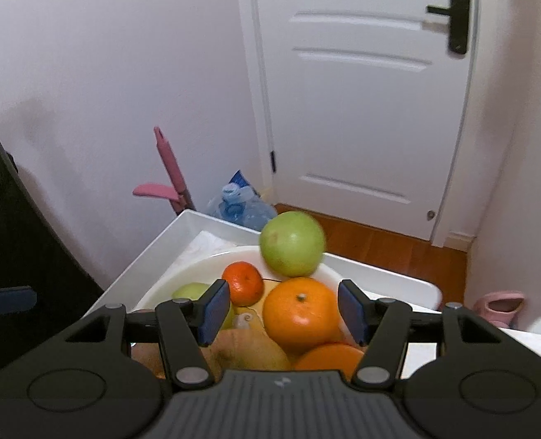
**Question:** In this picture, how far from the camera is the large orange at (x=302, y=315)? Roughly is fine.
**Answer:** 21 cm

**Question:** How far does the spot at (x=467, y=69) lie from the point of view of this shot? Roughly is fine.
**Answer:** 72 cm

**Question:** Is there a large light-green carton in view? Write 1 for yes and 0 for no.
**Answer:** 0

